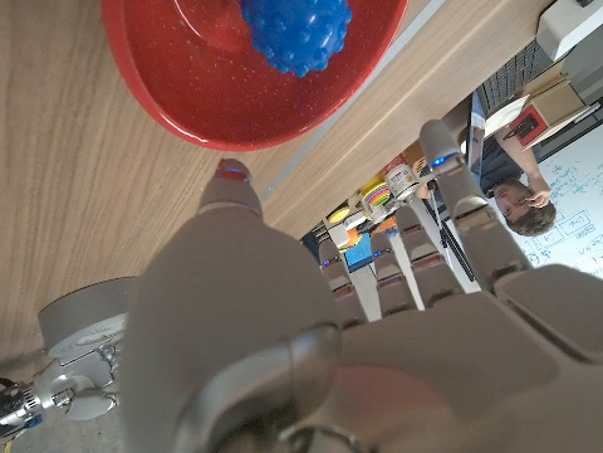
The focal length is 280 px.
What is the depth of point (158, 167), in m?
0.259
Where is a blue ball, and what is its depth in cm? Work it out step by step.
Location: (297, 27)
Edge pixels: (251, 39), (343, 39)
Size in pixels = 343 - 251 = 92 px
Actual size ≈ 5.3 cm
Distance from the camera = focal length × actual size / size in pixels = 280 × 5.3 / 92 = 16.1 cm
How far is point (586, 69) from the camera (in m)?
1.525
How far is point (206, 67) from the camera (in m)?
0.187
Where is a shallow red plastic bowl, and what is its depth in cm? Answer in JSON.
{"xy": [233, 106], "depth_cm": 20.0}
